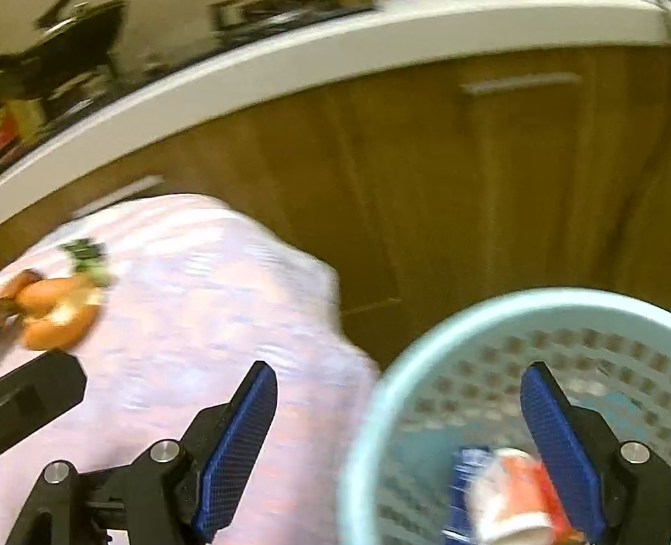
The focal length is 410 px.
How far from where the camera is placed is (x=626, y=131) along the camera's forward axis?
1.371 feet

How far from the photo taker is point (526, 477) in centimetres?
29.7

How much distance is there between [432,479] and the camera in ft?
0.99

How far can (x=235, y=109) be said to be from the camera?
0.40 m

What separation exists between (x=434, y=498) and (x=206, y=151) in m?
0.42

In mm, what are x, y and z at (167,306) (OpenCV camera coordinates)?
(-125, 25, 284)

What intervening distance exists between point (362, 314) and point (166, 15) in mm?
824

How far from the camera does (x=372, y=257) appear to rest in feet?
1.80

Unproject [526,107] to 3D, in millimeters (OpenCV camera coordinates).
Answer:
(216, -193, 408)

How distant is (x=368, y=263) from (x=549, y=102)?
317 mm

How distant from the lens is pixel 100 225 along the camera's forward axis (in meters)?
0.42

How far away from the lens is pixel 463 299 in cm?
61.8

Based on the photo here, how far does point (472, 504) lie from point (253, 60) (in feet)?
1.49

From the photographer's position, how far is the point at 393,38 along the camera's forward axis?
350 millimetres

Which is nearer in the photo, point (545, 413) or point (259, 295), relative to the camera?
point (545, 413)

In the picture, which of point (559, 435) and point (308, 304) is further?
point (308, 304)

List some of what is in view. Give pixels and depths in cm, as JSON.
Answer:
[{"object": "crumpled orange-and-white paper cup", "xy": [513, 508], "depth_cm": 27.4}, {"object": "pale blue perforated basket", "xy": [563, 303], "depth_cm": 25.2}, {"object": "blue-and-white wrapper", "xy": [463, 508], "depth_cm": 29.5}, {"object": "white countertop", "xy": [403, 30], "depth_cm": 34.4}]

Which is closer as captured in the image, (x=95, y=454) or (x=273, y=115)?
(x=95, y=454)
